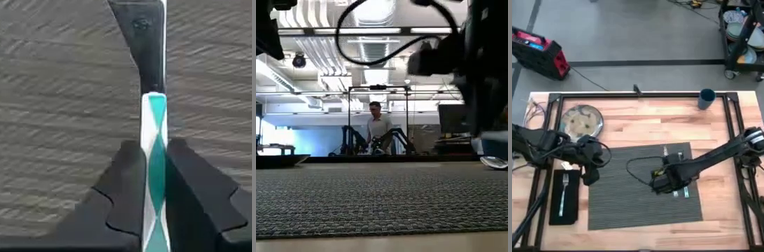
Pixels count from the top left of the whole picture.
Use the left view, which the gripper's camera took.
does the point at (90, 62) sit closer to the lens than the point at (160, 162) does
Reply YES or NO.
NO
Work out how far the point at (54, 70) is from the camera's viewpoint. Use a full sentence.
Looking through the camera, the point at (54, 70) is about 160 millimetres away.
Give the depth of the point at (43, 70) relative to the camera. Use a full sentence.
In camera coordinates, the point at (43, 70) has a depth of 161 millimetres.
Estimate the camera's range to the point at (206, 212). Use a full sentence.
Measured from the camera, the point at (206, 212) is 66 millimetres away.
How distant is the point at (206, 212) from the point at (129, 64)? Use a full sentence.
The segment joining the point at (129, 64) and the point at (206, 212) has a length of 103 millimetres.
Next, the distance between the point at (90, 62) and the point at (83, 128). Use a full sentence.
The point at (90, 62) and the point at (83, 128) are 28 millimetres apart.
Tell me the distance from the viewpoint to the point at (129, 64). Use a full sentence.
From where the picture was taken, the point at (129, 64) is about 160 millimetres away.
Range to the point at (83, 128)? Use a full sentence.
The point at (83, 128) sits 163 millimetres from the camera.
